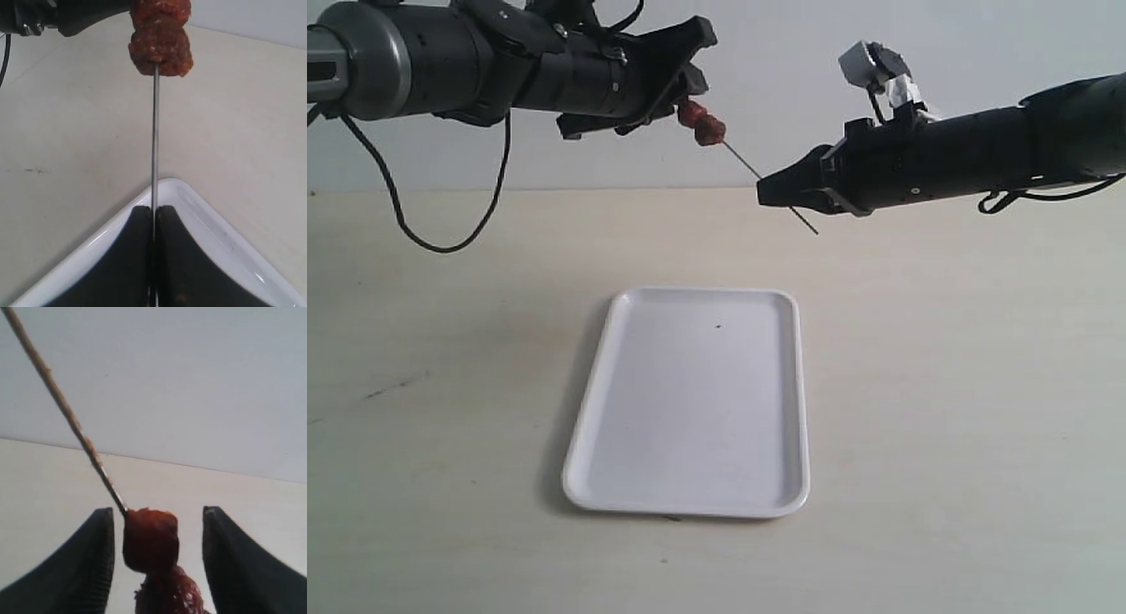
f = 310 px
Which has the lower depth value, the point at <255, 375> or the point at <202, 432>?
Answer: point at <255, 375>
How far would I have to move to get from the point at <202, 432> to the point at <216, 529> in a straight line in mm? Just the number.
Answer: 320
Distance from camera to the point at <147, 450> minus distance to the point at <216, 529>: what is it in mm? Just the number.
Answer: 325
please estimate depth for the point at <159, 557>
Report lengths in mm. Just the number.
Answer: 108
Distance from camera to the point at <59, 438>: does it exceed 830 millimetres?
Answer: No
